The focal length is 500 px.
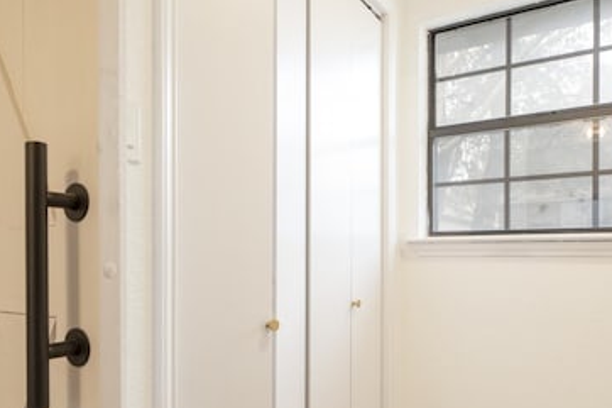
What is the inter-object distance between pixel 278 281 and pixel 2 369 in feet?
2.58

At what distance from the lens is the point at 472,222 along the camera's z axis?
2.37m

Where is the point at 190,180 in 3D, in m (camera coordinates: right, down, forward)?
(-0.24, -0.05, 1.00)

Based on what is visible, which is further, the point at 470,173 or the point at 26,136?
the point at 470,173

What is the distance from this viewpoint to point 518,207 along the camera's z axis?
2.30 meters

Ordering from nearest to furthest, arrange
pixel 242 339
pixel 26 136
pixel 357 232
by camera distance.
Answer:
pixel 26 136
pixel 242 339
pixel 357 232

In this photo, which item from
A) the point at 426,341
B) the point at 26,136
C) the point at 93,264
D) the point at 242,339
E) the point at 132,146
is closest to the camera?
the point at 93,264

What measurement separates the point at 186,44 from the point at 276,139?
0.40m

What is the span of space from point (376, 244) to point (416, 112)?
2.20 feet

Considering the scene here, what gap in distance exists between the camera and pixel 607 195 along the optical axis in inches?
84.6

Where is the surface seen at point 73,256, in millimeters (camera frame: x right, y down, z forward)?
(-295, 66, 593)

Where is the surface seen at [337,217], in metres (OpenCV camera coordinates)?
(0.10, 0.05, 1.75)

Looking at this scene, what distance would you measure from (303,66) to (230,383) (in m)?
0.93

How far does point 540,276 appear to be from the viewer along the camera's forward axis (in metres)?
2.12

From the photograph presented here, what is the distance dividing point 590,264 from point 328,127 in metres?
1.16

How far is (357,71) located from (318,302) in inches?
35.2

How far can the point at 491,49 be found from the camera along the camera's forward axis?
2.42m

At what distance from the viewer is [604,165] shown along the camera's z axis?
2.17m

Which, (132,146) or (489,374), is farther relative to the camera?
(489,374)

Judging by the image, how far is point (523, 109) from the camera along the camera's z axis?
7.61 ft

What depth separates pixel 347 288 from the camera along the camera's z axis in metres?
1.81

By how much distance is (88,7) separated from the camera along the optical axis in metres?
0.60

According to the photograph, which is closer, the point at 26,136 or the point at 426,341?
the point at 26,136
